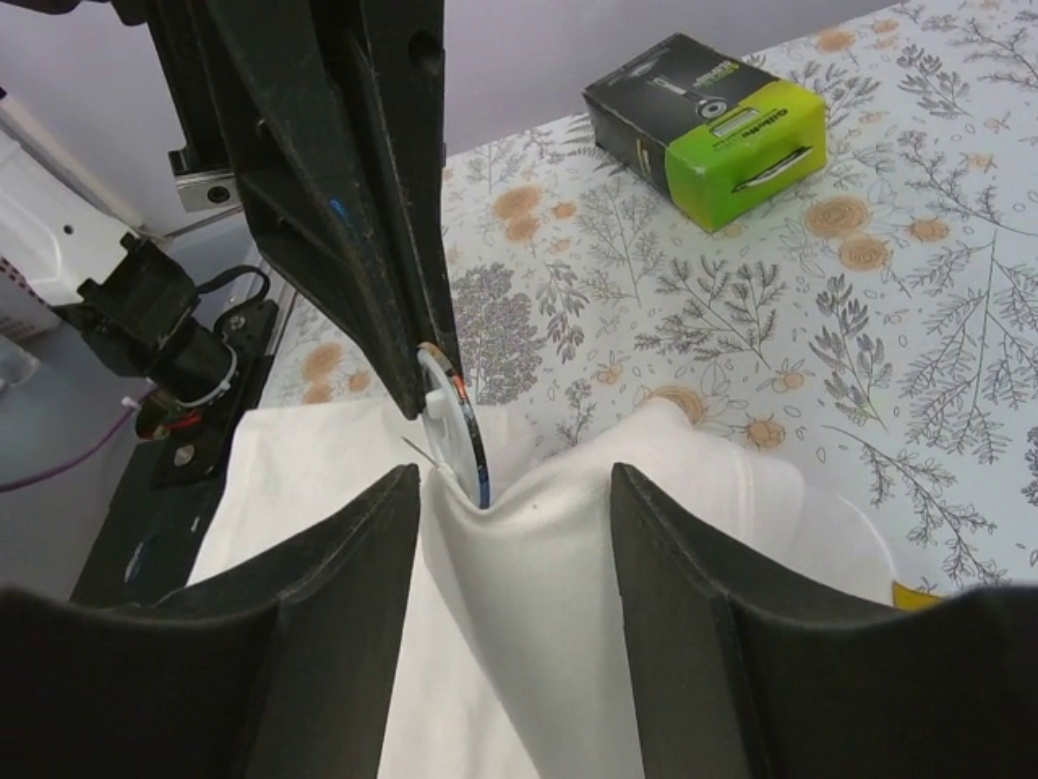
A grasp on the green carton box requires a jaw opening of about 0.111 m.
